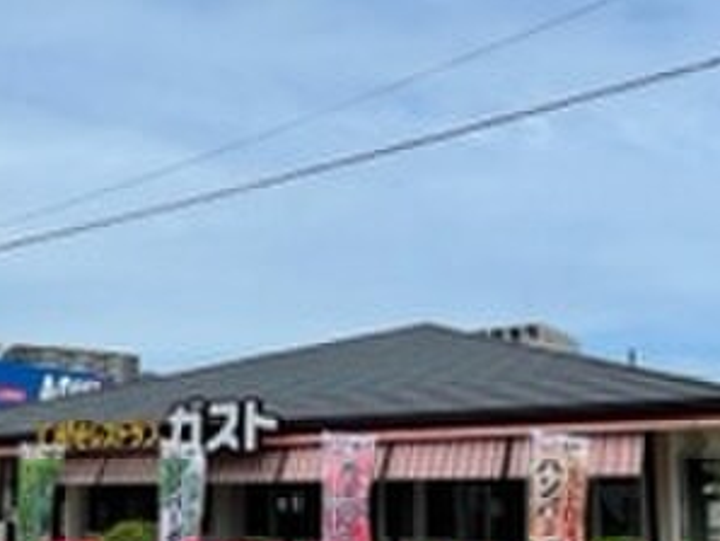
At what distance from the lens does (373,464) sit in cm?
1884

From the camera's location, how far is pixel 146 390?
1062 inches

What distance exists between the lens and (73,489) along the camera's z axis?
2460 centimetres

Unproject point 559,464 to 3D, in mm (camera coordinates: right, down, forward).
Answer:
(2429, 2379, 16308)

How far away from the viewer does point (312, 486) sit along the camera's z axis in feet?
72.4

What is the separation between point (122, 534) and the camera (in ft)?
63.4

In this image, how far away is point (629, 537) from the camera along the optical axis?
19.3 m

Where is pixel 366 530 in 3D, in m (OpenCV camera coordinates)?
(0.08, 3.54, 18.05)

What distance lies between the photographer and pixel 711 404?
56.4 feet

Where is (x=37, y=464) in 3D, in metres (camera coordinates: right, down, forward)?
(-5.04, 3.04, 20.51)

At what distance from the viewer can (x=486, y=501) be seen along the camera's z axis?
20.5m

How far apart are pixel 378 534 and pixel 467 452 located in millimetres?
3123

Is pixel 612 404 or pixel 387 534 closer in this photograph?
pixel 612 404

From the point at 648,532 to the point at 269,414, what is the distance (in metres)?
6.01

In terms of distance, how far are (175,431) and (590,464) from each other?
22.6 feet

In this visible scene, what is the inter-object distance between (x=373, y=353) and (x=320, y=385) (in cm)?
284

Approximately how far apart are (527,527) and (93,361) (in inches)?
1997

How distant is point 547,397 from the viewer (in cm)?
1883

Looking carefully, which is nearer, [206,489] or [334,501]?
[334,501]

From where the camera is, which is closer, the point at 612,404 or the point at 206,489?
the point at 612,404

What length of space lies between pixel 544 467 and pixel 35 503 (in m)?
8.56
